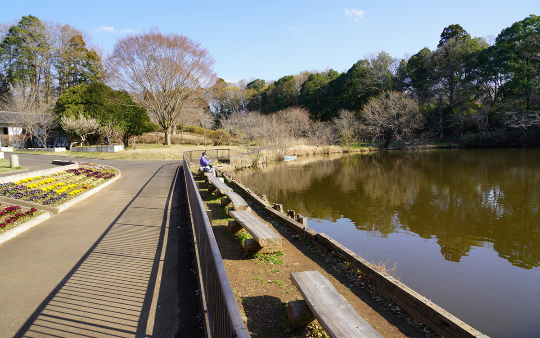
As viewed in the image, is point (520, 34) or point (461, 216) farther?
point (520, 34)

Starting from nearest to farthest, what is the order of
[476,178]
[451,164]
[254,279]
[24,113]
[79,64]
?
[254,279] < [476,178] < [451,164] < [24,113] < [79,64]

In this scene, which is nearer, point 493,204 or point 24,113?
point 493,204

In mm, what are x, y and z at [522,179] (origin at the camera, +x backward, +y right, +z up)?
(-16797, 14785, -619)

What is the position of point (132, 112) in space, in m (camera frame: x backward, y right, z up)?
(-33.84, -16.26, 6.61)

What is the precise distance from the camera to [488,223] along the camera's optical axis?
9539mm

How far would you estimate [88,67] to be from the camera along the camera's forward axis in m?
45.0

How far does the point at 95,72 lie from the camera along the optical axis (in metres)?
45.2

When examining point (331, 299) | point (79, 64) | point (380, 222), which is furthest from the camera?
point (79, 64)

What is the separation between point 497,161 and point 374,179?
14437 millimetres

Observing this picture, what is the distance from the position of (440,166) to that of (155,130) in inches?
1239

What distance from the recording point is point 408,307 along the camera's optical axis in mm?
3758

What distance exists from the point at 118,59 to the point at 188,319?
3295 cm

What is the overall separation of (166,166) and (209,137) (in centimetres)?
2453

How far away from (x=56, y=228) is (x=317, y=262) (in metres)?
6.47

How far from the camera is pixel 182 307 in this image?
151 inches

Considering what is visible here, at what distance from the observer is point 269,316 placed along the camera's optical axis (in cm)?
365

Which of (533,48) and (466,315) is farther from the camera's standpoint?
(533,48)

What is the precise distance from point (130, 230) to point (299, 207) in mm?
7203

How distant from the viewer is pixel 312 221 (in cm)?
1041

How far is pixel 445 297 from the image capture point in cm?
537

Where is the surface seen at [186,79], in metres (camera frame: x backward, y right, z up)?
(-32.84, -9.50, 10.27)

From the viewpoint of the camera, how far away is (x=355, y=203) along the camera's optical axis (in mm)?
12820
